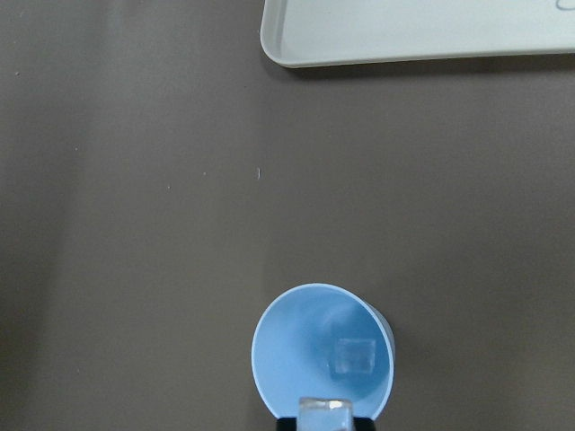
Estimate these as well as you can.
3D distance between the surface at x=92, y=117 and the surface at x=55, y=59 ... 10.1 centimetres
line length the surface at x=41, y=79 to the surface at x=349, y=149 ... 36.8 centimetres
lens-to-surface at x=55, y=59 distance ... 46.0 centimetres
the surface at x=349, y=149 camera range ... 31.5 centimetres
